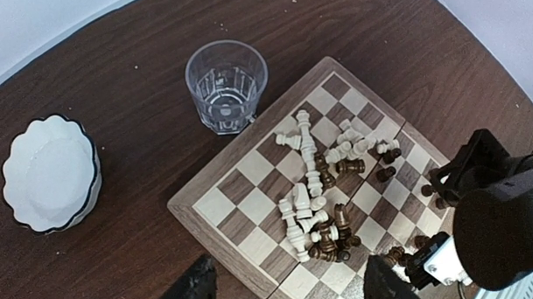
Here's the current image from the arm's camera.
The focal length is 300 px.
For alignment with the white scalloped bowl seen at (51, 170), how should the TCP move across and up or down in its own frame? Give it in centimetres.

To center the white scalloped bowl seen at (51, 170) on the tool axis, the gripper moves 29.5 cm to the left and 8.7 cm down.

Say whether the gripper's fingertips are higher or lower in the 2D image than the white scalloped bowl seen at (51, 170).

The gripper's fingertips are lower in the 2D image.

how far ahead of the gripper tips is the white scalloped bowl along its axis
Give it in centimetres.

Looks like 16.2 cm.

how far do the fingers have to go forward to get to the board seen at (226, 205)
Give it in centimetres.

Looks like 16.7 cm.

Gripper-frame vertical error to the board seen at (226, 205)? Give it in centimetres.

The up/down move of the end effector in its own frame that lines it up with the board seen at (226, 205) is 11.9 cm down.

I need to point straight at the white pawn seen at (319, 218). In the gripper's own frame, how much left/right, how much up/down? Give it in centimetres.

The in-plane displacement from the gripper axis to the white pawn seen at (319, 218) amounts to 3.0 cm to the right and 13.0 cm down.

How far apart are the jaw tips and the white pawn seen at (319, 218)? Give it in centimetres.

21.1 cm away.

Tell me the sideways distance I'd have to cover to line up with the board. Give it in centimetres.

6.8 cm to the left to line up with the board.

